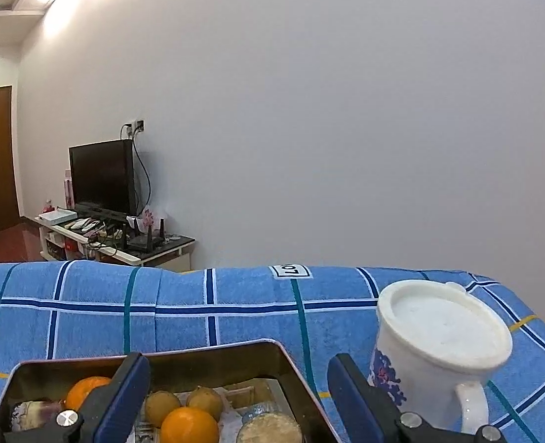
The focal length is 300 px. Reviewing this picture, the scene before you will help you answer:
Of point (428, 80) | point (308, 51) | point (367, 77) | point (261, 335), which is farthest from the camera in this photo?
point (308, 51)

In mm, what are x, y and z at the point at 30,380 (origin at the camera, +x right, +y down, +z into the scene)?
(-173, 107, 143)

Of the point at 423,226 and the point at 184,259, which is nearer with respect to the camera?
the point at 423,226

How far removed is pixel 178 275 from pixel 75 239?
5.400 ft

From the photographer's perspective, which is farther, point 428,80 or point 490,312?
point 428,80

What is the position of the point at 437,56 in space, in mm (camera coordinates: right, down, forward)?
(587, -606, 843)

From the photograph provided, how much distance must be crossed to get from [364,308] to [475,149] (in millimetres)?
909

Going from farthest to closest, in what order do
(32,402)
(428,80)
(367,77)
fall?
(367,77) → (428,80) → (32,402)

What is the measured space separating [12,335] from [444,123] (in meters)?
1.182

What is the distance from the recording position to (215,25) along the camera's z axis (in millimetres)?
1251

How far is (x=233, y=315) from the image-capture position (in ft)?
0.804

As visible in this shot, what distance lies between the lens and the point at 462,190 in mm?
900

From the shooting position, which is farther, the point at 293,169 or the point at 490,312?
the point at 293,169

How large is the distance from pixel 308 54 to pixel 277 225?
0.743 metres

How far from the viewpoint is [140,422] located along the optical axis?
0.162m

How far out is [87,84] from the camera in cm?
186.2

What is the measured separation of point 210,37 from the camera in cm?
128.1

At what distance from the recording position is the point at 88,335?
21.7 centimetres

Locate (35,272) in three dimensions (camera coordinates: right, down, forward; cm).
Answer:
(-24.7, 4.2, 24.4)

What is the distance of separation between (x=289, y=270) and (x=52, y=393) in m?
0.239

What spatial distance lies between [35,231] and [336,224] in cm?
360.8

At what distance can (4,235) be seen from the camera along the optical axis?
2828mm

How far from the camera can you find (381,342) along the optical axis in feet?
0.556
